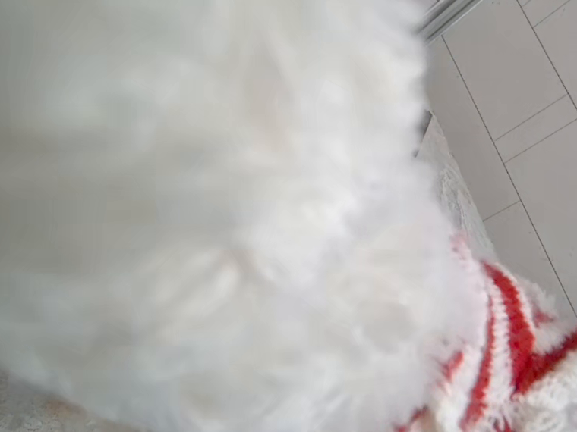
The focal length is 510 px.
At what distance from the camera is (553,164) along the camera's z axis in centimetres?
71.7

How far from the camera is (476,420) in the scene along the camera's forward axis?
101 mm

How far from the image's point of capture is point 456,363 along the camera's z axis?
0.324 feet

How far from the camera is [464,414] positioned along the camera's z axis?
0.326 feet

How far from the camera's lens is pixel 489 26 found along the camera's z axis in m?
0.791

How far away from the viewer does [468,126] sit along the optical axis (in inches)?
31.73

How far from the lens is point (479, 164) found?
0.791 m

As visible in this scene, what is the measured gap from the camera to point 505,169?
2.506 ft
